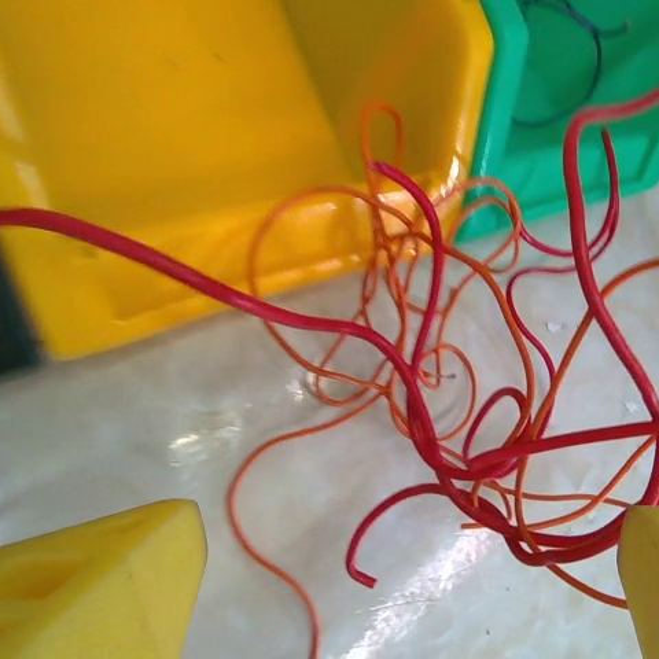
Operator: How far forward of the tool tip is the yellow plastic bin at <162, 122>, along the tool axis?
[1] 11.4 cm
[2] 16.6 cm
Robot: 1
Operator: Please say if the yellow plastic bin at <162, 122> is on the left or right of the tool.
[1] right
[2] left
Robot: 2
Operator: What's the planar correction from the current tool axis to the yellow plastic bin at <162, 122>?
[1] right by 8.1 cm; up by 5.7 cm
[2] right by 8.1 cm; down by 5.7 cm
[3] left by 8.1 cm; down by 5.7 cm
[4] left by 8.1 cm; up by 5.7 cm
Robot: 4
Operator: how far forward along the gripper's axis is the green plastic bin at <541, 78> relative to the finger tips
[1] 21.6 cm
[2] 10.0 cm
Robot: 1
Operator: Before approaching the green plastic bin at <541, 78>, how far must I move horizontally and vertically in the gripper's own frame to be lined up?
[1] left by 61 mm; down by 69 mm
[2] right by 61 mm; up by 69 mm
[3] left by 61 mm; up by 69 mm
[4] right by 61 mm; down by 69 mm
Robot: 2
